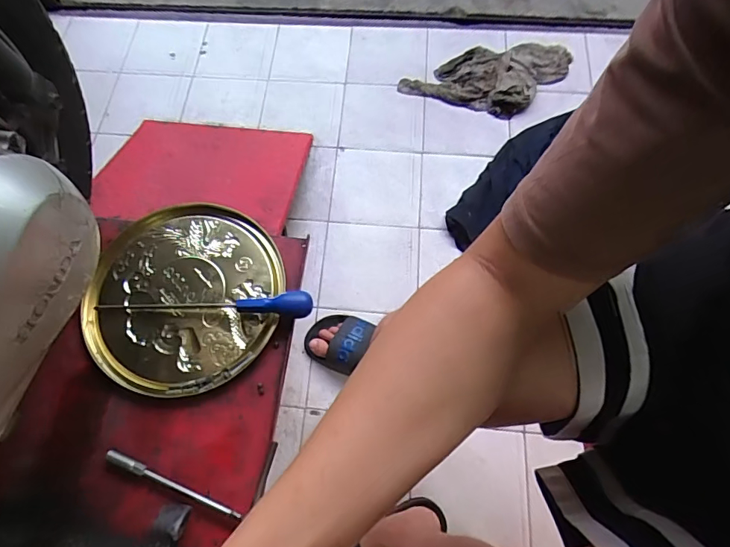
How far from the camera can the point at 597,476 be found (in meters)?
0.450

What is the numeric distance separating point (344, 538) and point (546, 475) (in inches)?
10.91

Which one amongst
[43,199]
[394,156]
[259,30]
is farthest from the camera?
[259,30]

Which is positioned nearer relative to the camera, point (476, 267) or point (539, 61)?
point (476, 267)

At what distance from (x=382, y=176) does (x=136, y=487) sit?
78.5 cm

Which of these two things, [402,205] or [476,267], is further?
[402,205]

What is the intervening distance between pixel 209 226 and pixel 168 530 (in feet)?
1.214

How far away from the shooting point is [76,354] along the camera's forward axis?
0.549m

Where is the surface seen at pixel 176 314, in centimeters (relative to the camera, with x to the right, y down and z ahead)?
(-24.5, 5.3, 57.6)

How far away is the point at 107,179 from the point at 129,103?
0.321m

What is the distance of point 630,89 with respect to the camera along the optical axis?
9.14 inches

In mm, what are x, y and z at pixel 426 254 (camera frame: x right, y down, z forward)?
(125, -39, 967)

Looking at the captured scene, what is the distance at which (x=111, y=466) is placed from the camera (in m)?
0.502

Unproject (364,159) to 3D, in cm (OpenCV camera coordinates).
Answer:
(-0.4, -26.6, 108.0)

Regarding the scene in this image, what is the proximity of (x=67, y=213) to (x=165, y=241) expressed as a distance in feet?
0.982

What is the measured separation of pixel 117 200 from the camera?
2.944 feet

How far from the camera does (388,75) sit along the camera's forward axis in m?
1.176

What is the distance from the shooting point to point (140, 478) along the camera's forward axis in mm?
499

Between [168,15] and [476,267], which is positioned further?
[168,15]

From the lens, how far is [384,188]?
104.3 centimetres

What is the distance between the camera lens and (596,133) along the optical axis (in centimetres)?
25.0

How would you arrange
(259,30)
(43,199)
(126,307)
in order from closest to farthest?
(43,199)
(126,307)
(259,30)

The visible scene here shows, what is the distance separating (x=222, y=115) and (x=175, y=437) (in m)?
0.847
